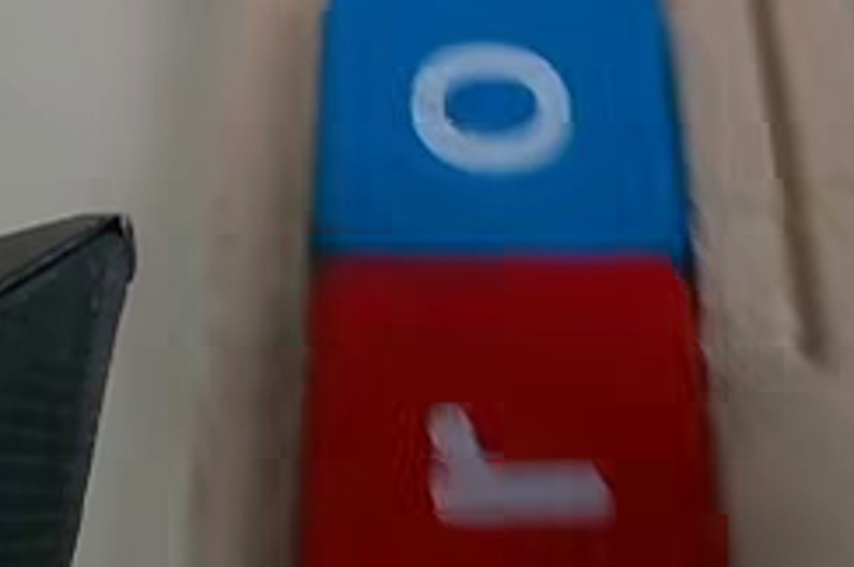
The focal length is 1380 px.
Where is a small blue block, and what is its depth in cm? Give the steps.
Position in the image: (491, 99)
Endpoints: (318, 108), (672, 118)
Apparent size = sqrt((672 - 318)^2 + (118 - 108)^2) = 354 px
Physical size ≈ 3.0 cm
Depth = focal length * physical size / apparent size = 1380 * 3.0 / 354 = 11.7 cm
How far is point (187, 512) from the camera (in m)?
0.11
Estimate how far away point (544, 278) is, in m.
0.11
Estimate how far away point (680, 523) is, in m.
0.10
